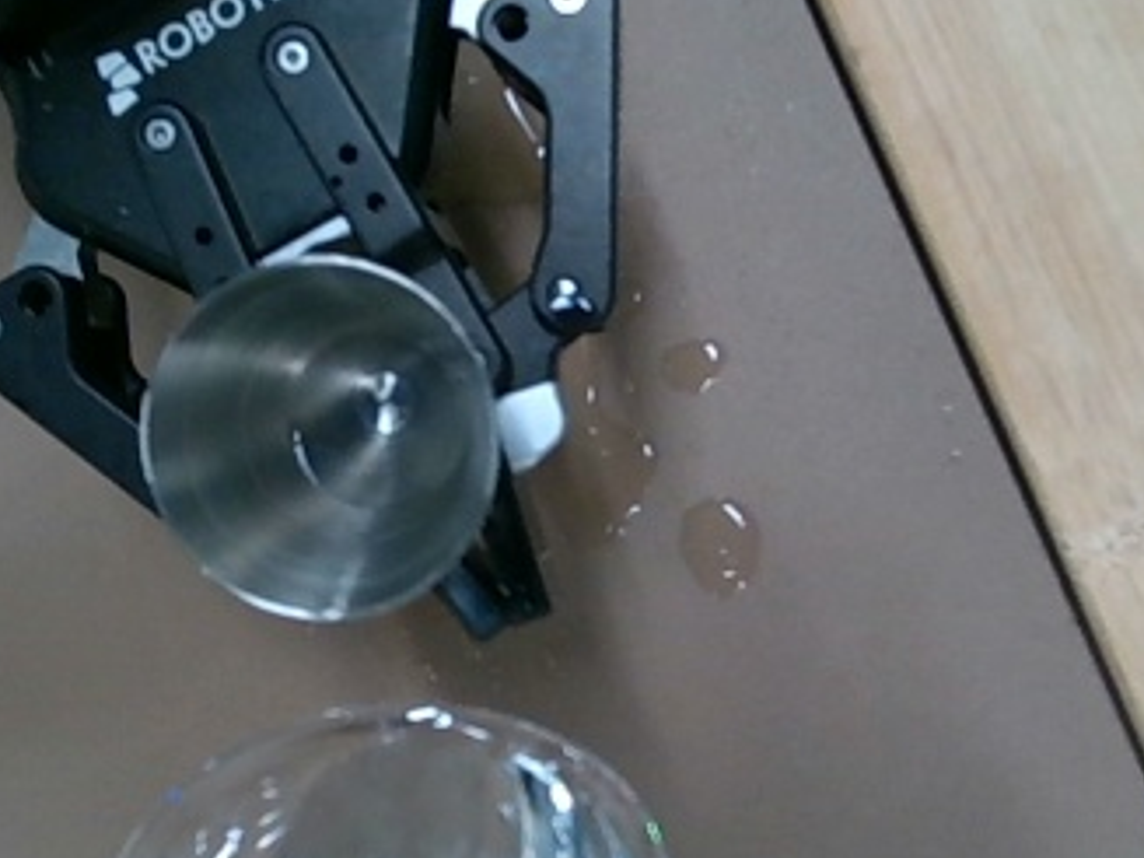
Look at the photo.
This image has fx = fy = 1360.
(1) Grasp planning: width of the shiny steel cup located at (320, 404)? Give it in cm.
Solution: Approx. 4.3 cm
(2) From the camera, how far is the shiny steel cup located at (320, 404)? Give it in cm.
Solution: Approx. 17.8 cm
